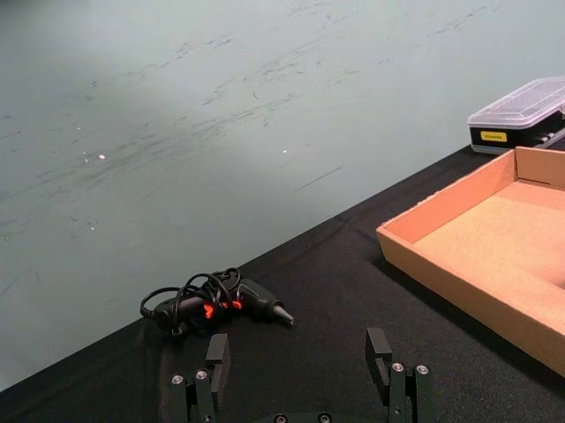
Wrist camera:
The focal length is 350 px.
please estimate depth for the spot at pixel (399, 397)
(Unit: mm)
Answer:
144
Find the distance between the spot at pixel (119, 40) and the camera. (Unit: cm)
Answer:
58.3
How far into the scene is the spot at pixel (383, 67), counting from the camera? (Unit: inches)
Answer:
29.1
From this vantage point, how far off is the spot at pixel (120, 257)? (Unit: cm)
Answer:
69.3
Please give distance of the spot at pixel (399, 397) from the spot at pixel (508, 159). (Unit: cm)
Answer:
35.0
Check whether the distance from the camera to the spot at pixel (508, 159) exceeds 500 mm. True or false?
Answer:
False.
